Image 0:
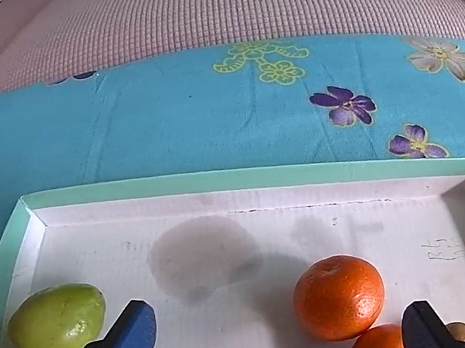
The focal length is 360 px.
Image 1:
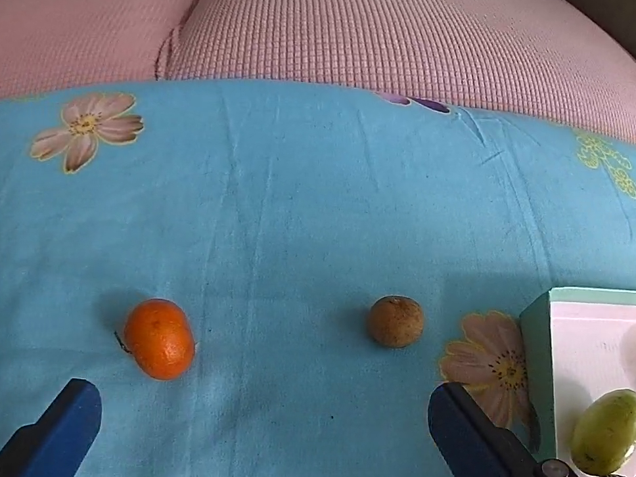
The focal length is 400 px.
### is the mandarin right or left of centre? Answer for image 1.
left

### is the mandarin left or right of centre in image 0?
right

